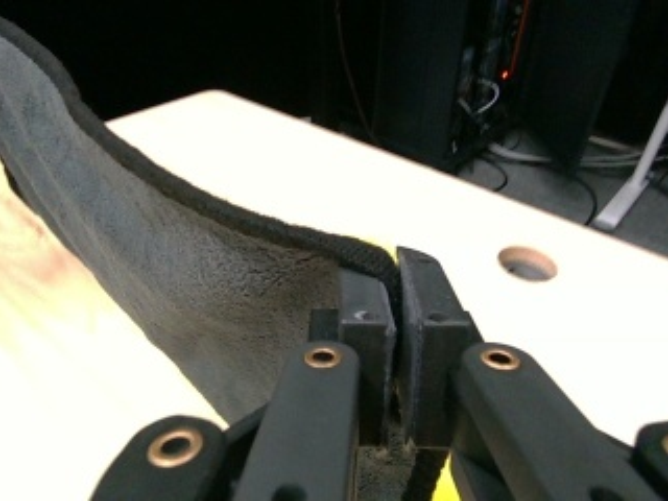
depth of the surface at (318,291)
Roughly is fine.
The camera is 4 in from the surface at (318,291).

What is the depth value of the surface at (312,297)? Roughly is fine.
That's 4 in.

Which one's nearer, the cloth @ (157,259) or the surface at (458,38)?
Closer: the cloth @ (157,259)

